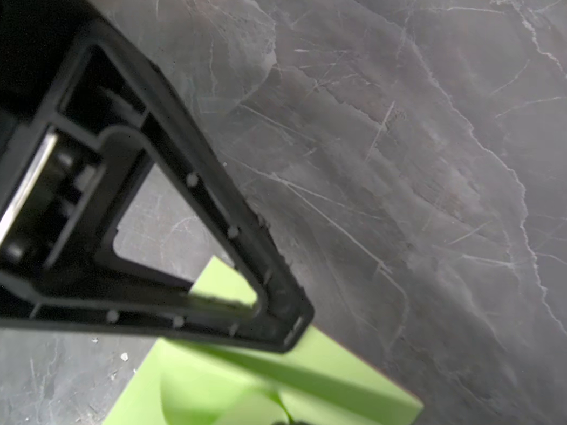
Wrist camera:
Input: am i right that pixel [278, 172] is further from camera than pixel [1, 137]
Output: yes
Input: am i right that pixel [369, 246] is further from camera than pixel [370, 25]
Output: no
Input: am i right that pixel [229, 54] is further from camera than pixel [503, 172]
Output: yes
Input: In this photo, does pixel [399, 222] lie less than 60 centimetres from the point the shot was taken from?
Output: yes
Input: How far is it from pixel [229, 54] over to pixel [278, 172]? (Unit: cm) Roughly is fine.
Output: around 11 centimetres
